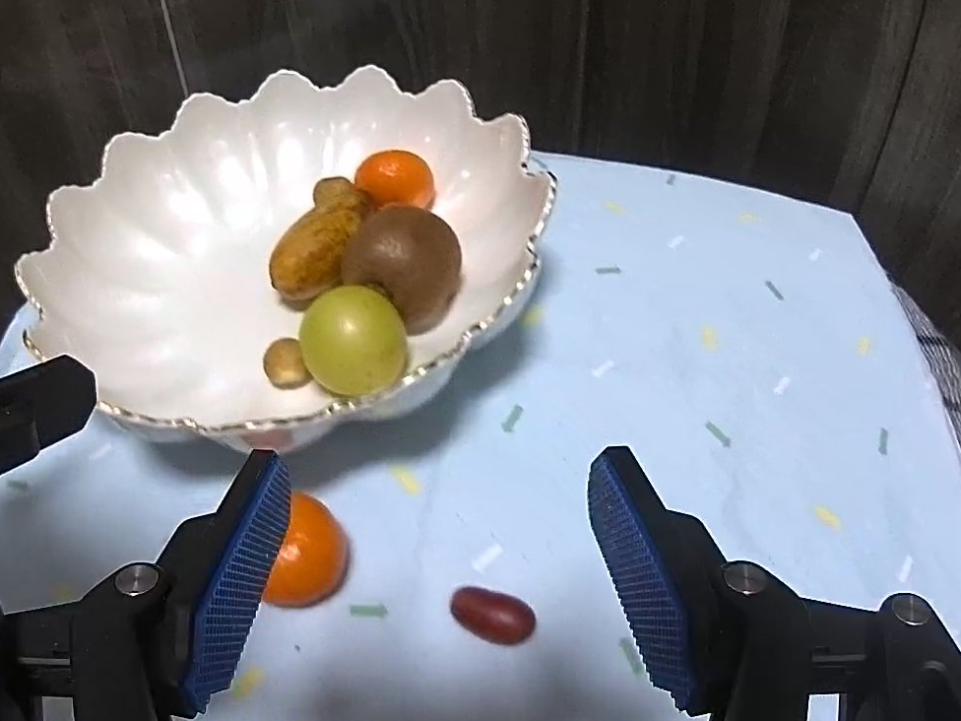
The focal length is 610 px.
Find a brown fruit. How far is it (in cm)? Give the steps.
Pixel: (405, 254)
Edge pixels: (360, 225), (453, 296)
Size in the image = √((453 − 360)² + (296 − 225)²) = 117 px
Physical size ≈ 5.6 cm
Distance = focal length × physical size ÷ size in the image = 610 × 5.6 ÷ 117 = 29.2 cm
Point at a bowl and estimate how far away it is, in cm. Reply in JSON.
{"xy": [147, 285], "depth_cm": 33.4}
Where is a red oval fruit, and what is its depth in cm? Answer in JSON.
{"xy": [491, 614], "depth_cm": 19.9}
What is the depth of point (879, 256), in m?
0.379
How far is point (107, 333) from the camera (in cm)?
29.0
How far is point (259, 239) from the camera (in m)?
0.370
